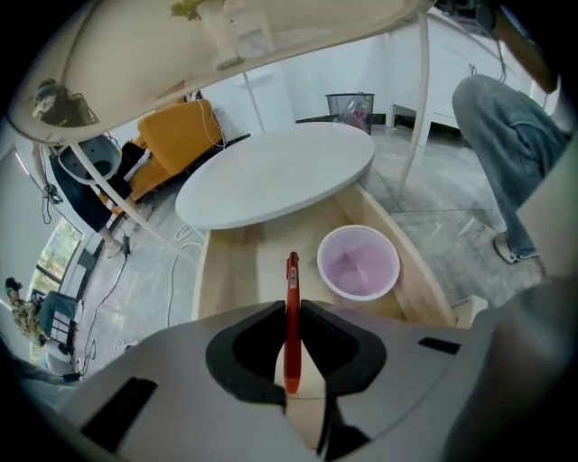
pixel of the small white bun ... No small white bun in this image.
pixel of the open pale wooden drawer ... (221,271)
